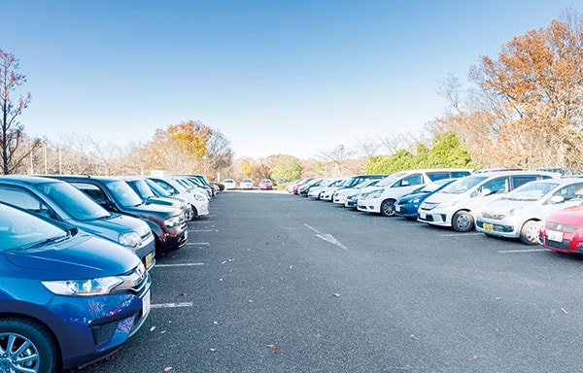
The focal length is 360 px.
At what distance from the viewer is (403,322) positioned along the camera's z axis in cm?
393

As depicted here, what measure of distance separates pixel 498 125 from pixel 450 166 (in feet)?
21.4

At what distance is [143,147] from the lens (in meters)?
40.5

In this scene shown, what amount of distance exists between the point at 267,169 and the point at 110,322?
226 feet

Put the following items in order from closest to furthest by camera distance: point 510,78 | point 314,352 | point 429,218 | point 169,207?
point 314,352, point 169,207, point 429,218, point 510,78

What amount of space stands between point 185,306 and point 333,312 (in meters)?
1.85

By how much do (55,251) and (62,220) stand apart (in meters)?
1.91

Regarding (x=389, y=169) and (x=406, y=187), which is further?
(x=389, y=169)

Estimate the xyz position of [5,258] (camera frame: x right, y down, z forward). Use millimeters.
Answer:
(-2150, 544, 2697)

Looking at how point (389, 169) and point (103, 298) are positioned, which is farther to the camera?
point (389, 169)

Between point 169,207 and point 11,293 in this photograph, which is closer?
point 11,293

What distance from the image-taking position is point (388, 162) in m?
34.3

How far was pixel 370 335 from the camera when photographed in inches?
143

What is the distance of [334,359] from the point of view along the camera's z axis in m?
3.17

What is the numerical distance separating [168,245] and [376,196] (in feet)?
31.7

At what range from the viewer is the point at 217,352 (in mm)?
3324

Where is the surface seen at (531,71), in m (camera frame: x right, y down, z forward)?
(15.34, -7.37, 22.98)

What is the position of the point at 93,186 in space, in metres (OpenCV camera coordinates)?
(-3.79, 0.01, 6.88)

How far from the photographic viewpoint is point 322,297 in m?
4.75

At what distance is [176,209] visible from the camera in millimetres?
7305

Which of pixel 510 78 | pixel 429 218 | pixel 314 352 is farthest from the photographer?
pixel 510 78

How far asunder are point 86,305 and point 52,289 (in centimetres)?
27

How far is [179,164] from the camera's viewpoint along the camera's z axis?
1537 inches
